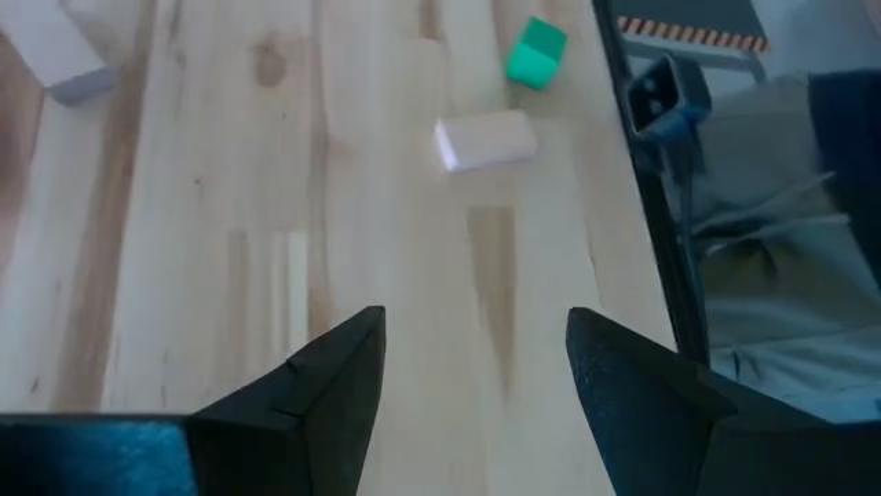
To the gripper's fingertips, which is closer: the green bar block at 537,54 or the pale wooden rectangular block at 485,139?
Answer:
pale wooden rectangular block
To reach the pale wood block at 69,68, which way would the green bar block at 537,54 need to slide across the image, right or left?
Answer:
left
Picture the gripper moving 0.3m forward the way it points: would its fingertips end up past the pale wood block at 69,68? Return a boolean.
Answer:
True
